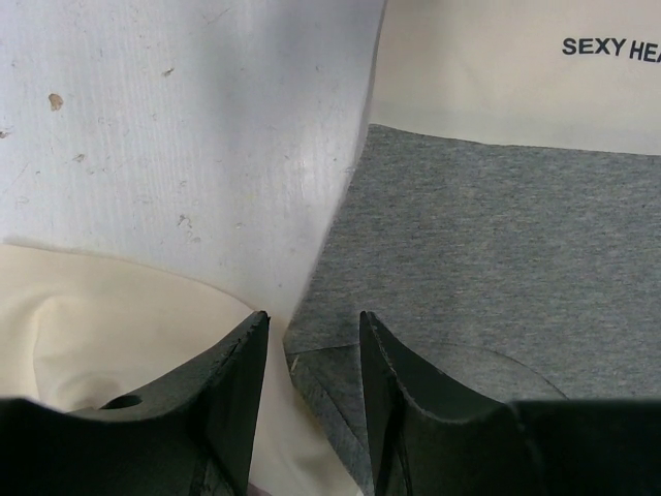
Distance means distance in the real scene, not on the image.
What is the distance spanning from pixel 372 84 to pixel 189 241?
0.097 meters

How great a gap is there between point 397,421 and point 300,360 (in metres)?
0.103

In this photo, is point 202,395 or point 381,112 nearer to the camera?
point 202,395

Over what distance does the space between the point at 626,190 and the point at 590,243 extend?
2.6 centimetres

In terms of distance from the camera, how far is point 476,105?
161 millimetres

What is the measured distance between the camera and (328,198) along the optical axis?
16.4 centimetres

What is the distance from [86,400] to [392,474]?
14.3 cm

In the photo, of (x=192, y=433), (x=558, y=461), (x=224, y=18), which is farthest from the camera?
(x=224, y=18)

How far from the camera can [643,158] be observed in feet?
0.531

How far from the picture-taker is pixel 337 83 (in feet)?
0.524

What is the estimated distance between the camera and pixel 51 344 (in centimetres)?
16.0

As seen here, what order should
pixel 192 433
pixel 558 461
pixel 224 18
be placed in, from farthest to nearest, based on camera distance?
1. pixel 224 18
2. pixel 192 433
3. pixel 558 461

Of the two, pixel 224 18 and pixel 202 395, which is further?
pixel 224 18

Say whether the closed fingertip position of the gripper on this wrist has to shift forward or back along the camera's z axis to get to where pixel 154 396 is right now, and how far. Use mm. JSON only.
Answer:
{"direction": "back", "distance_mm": 73}

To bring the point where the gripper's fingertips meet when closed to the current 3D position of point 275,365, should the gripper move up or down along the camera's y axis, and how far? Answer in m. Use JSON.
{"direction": "down", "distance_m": 0.022}

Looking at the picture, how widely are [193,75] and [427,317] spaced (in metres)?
0.136

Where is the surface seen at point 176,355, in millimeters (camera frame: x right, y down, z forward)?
(-65, 42, 162)

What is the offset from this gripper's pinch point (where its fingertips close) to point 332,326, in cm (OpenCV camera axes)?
(0.6, 0.7, 2.0)

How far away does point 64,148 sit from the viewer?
161mm

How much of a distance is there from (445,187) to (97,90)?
0.145m

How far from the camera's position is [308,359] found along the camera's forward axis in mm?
168

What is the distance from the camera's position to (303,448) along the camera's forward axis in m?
0.164

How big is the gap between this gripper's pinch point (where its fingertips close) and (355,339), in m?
0.029

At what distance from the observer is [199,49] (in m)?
0.158

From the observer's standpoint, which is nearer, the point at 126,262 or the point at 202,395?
the point at 202,395

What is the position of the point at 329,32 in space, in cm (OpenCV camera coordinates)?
(-0.3, -8.6, 15.8)

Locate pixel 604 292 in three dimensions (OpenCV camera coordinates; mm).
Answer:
(112, 17, 167)
